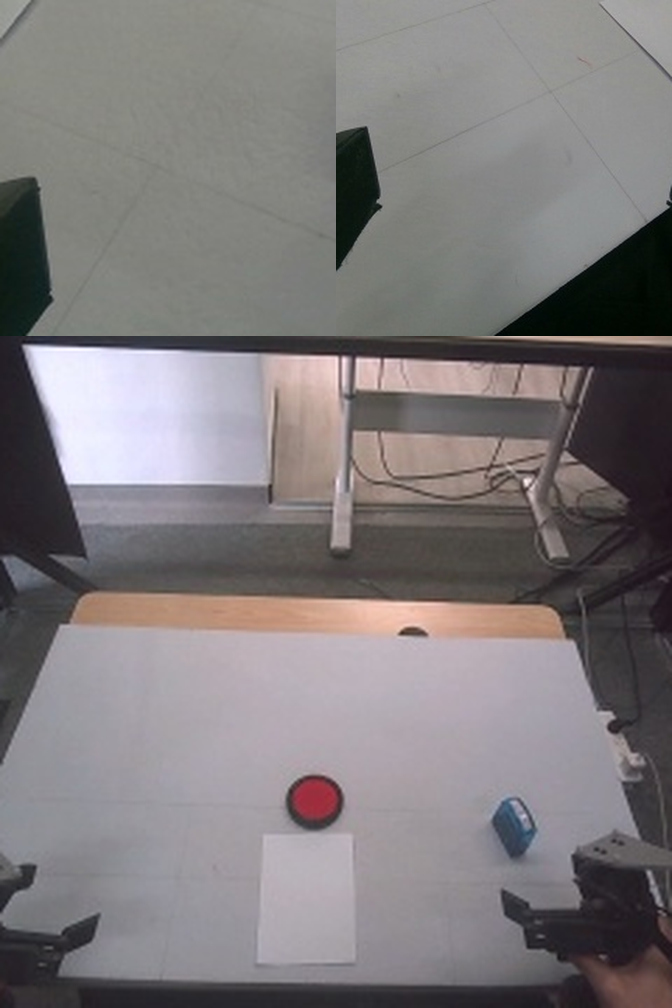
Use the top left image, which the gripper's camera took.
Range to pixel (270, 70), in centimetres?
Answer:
21.2
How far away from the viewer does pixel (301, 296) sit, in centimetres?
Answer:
16.6
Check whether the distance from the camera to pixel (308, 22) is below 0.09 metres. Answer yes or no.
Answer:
no
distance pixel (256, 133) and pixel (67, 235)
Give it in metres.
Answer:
0.081
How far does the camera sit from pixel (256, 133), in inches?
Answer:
7.8
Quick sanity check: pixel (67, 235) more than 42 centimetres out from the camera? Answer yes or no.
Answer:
no
